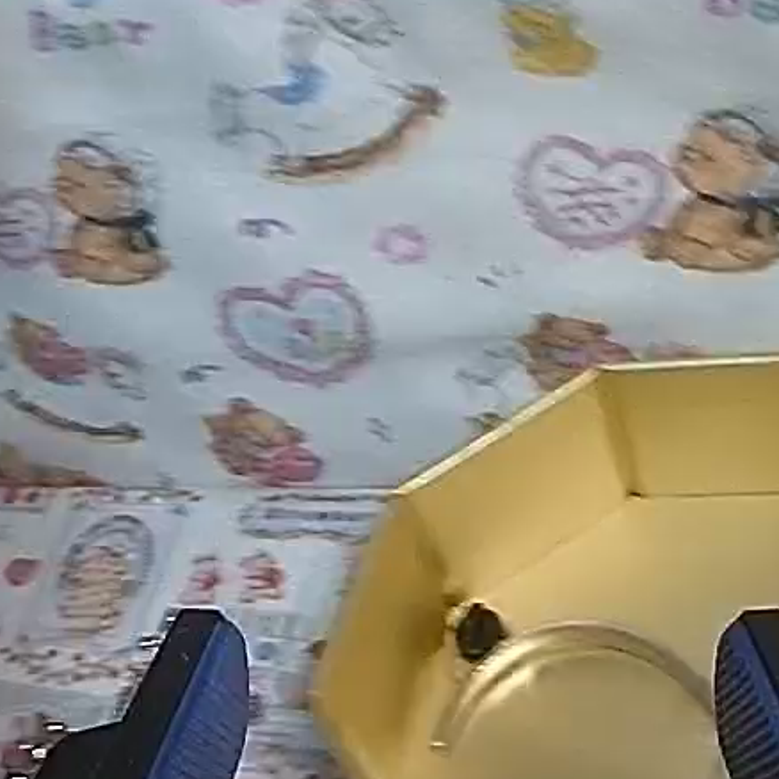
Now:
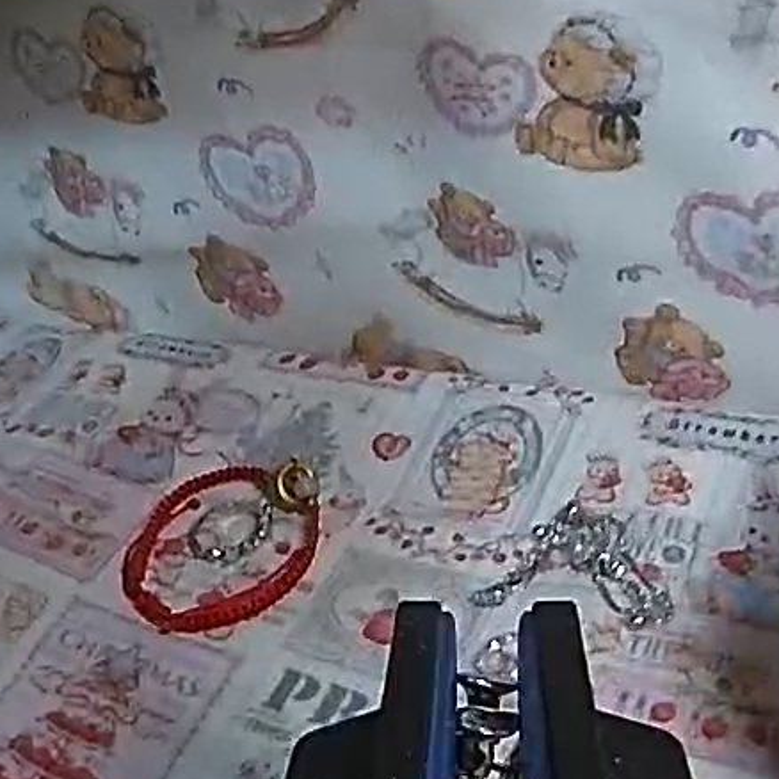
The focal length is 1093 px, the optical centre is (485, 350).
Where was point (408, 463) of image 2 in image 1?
[36, 586]
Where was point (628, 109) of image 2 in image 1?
[140, 220]
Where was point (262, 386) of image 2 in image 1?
out of view
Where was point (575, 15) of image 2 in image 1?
[69, 139]
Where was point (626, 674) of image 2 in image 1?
out of view
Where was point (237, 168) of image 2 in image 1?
out of view
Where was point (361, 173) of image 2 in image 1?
out of view
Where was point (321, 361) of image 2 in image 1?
out of view
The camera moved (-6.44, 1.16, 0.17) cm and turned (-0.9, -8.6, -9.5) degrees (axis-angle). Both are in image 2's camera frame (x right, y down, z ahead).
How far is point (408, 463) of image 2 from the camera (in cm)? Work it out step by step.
Same point in image 1: (36, 586)
Lens distortion: too large to triangulate
Depth by eye ≈ 27.5 cm
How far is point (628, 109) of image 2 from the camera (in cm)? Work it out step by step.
Same point in image 1: (140, 220)
Lens distortion: too large to triangulate
Depth by eye ≈ 23.2 cm
